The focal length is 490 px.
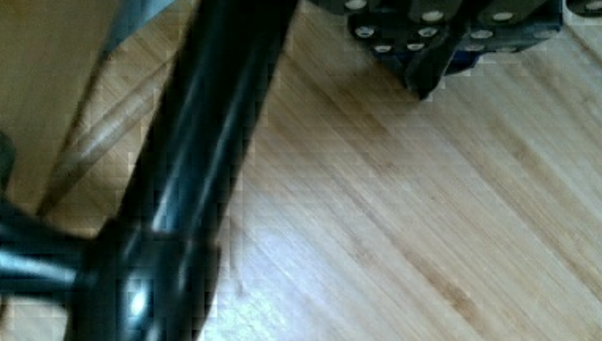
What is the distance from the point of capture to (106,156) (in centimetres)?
17.2

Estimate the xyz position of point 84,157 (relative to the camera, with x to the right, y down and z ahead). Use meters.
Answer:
(-0.074, -0.004, 0.171)

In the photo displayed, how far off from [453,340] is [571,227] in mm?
65

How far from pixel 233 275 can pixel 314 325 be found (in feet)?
0.113

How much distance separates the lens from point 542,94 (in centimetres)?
19.3

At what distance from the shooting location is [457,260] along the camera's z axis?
7.23 inches

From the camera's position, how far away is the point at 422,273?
182 millimetres

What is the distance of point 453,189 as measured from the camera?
18.6cm

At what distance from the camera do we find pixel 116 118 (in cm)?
17.4

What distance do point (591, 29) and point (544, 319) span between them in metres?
0.119

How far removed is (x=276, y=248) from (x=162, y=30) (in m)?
0.088

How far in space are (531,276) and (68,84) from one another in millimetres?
180

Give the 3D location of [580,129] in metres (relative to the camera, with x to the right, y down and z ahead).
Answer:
(0.113, -0.017, 0.194)

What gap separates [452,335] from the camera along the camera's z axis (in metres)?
0.180

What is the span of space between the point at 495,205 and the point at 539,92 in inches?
1.95

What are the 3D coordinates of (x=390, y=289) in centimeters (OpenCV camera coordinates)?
(3.3, 4.4, 18.0)

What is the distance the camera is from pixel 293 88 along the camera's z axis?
0.185 m

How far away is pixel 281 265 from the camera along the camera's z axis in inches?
6.98
